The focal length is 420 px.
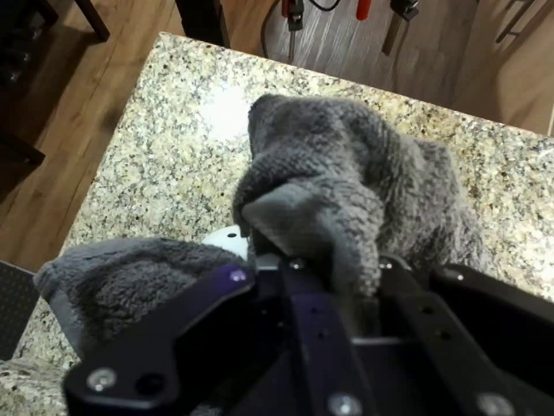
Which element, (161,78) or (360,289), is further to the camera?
(161,78)

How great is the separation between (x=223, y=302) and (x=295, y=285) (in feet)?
0.067

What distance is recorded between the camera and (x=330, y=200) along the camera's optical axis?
136mm

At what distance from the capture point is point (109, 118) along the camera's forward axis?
149.2 cm

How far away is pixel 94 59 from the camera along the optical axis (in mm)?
1552

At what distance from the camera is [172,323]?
0.098 m

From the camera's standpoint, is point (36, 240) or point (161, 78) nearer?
point (161, 78)

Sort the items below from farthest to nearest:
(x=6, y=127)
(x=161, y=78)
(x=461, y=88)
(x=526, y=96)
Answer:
(x=6, y=127) → (x=461, y=88) → (x=526, y=96) → (x=161, y=78)

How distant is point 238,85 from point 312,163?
46.6 centimetres

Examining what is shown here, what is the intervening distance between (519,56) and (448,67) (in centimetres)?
64.2

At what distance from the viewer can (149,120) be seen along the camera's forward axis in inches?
22.47

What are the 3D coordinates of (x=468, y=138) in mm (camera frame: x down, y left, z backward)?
(-89, -244, -565)

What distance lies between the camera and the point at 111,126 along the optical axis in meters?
1.484

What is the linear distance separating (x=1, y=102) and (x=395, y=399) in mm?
1826

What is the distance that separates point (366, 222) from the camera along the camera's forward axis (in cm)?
13.6

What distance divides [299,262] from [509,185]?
1.655ft

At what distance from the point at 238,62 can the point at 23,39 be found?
1.378 metres

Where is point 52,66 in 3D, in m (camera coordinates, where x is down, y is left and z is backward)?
(-0.537, 0.852, -1.547)

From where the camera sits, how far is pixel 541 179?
551 mm

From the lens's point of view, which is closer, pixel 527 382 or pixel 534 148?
pixel 527 382

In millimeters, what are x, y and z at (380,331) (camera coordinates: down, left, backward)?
(34, -28, -120)

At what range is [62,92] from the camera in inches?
59.86

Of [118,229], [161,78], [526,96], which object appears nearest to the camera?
[118,229]
